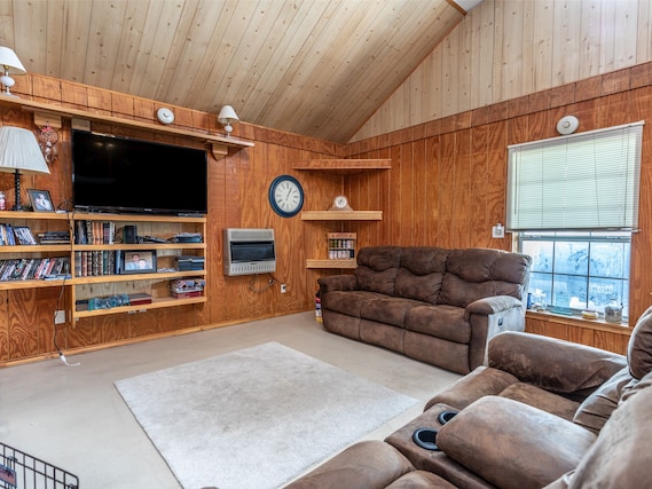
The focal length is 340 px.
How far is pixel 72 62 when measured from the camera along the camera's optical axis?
315 cm

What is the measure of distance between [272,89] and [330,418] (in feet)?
11.9

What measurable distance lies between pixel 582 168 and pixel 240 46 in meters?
3.57

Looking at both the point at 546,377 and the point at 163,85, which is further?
the point at 163,85

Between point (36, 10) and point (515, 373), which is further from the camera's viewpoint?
point (36, 10)

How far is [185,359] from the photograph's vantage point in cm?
322

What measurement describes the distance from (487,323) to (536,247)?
54.6 inches

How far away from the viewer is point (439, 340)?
9.80 feet

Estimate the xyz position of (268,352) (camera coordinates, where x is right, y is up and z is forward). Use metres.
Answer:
(-0.56, -1.06, 3.36)

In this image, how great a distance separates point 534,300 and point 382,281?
1632mm

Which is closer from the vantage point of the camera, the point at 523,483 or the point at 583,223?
the point at 523,483

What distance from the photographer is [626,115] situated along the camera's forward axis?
2.92m

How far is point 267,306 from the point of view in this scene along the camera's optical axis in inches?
189

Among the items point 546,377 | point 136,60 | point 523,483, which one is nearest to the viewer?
point 523,483

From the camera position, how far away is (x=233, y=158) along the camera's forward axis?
444 centimetres

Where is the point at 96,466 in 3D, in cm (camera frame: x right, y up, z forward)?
(-117, -114, 176)

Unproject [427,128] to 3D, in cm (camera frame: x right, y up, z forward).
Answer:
(132, 149, 436)

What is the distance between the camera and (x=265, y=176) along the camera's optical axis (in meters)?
4.74

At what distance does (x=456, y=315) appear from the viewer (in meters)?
2.97

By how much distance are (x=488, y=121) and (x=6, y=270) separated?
193 inches

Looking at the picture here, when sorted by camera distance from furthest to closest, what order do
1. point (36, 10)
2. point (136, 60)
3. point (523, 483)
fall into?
point (136, 60) → point (36, 10) → point (523, 483)

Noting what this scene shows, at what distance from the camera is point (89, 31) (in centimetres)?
295

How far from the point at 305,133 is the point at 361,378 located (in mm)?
3647
